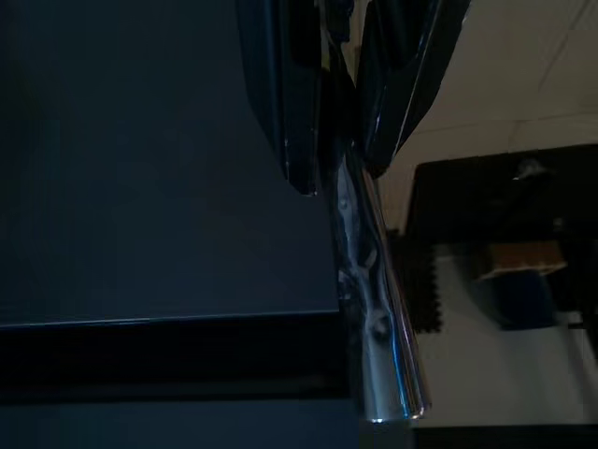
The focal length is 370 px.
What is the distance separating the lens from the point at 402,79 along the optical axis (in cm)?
6.9

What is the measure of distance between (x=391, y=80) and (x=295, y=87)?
0.018m

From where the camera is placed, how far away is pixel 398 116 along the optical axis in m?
0.080

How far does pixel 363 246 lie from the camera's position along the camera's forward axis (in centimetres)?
8.2

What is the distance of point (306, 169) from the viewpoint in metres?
0.088

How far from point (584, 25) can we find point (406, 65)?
1127mm

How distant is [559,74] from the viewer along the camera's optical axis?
956 millimetres

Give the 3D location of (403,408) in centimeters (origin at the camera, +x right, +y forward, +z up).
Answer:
(2.2, 7.6, -3.7)

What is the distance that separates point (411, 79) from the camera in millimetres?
71

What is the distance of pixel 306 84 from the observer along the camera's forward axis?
2.64 inches

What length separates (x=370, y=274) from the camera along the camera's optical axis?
0.081 meters

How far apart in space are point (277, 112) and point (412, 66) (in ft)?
0.087

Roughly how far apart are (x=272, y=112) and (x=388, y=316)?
0.159 ft

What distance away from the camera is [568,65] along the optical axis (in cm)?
93.8

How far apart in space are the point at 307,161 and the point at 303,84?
21 millimetres

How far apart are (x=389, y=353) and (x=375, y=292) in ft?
0.042

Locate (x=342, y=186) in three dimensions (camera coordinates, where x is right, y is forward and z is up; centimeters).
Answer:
(1.0, 8.5, 1.0)

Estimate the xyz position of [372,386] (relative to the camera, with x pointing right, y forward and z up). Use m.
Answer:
(0.016, 0.076, -0.032)
